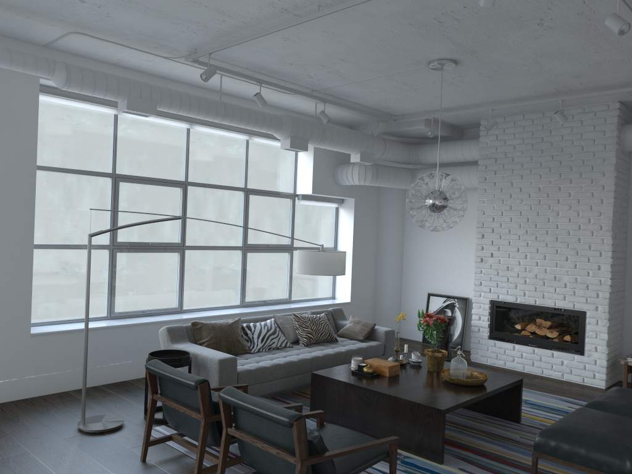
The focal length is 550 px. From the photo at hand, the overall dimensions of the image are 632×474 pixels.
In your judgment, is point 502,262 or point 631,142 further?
point 502,262

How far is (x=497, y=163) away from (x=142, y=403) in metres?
5.08

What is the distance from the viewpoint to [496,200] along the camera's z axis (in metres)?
7.06

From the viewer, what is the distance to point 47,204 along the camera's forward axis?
717 inches

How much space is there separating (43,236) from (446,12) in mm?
16817

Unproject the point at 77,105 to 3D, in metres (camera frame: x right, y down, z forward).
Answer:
(-2.42, -1.33, 5.55)

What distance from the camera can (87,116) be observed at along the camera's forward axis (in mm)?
20108

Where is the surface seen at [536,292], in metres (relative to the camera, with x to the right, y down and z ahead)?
(2.69, 0.68, 6.69)

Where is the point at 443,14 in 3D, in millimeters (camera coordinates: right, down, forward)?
(914, -1596, 3926)

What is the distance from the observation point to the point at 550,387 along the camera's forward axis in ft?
20.1

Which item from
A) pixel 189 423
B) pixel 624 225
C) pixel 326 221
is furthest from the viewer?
pixel 326 221

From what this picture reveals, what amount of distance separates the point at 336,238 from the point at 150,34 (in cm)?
463

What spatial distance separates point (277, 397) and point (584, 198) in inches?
163

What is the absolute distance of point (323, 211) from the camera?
31634mm

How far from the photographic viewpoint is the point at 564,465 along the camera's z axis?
10.8 feet

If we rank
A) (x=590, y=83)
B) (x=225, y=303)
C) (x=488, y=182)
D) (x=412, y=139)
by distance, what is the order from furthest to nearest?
(x=225, y=303) → (x=412, y=139) → (x=488, y=182) → (x=590, y=83)

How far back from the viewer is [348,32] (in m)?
4.35

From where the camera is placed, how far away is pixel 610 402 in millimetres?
4025

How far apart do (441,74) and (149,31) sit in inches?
102

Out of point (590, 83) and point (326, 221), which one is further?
point (326, 221)

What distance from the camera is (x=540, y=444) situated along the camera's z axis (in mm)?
3387

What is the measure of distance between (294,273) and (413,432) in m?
25.7

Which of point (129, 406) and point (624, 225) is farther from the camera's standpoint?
point (624, 225)
